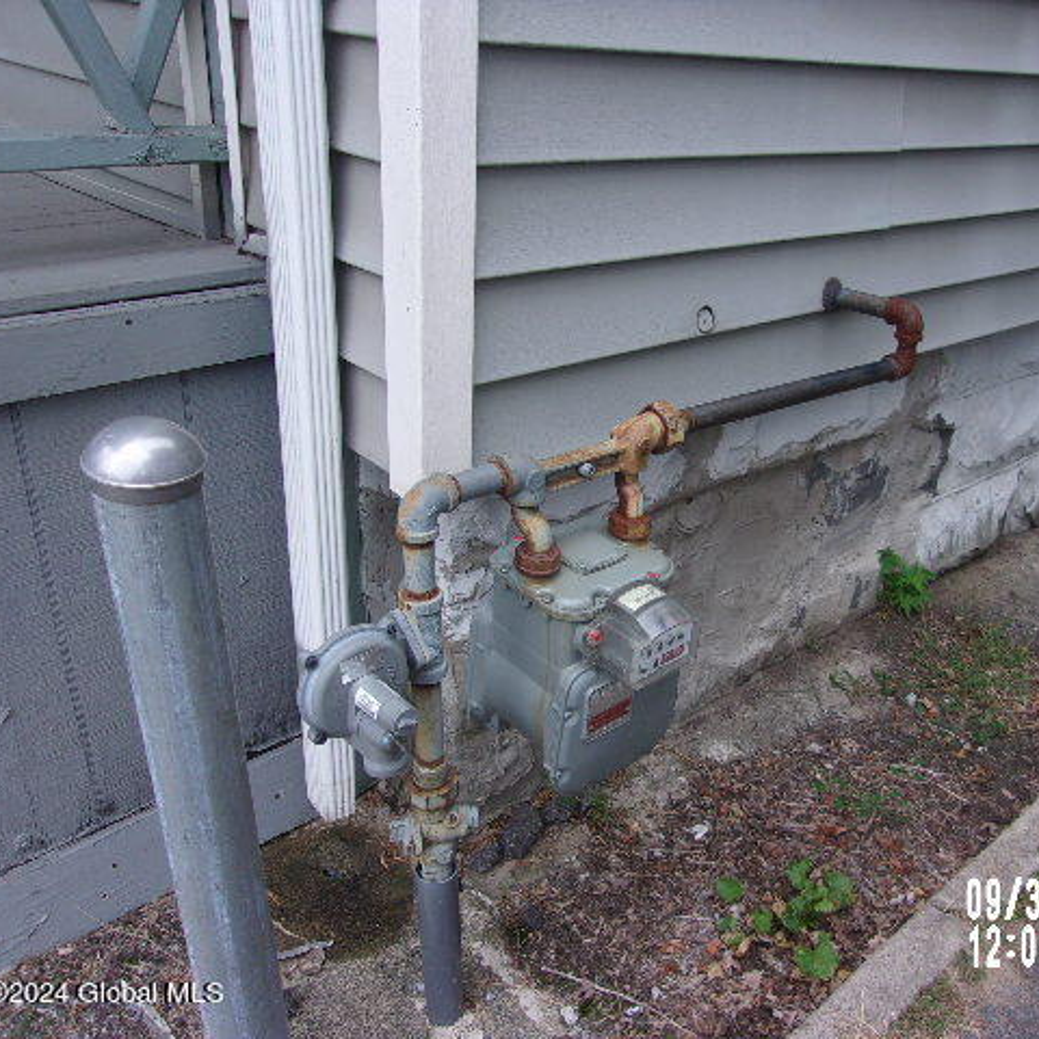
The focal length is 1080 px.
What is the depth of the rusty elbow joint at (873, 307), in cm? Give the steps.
Edges: (827, 280), (916, 364)
True size ≈ 20.3 cm
Apparent size = √((916 - 827)² + (364 - 280)²) = 122 px
Distance from the camera = focal length × true size / apparent size = 1080 × 20.3 / 122 = 179.7 cm
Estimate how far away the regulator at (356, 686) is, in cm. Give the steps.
Edges: (389, 614), (388, 780)
True size ≈ 18.1 cm
Apparent size = √((389 - 388)² + (780 - 614)²) = 166 px
Distance from the camera = focal length × true size / apparent size = 1080 × 18.1 / 166 = 117.8 cm
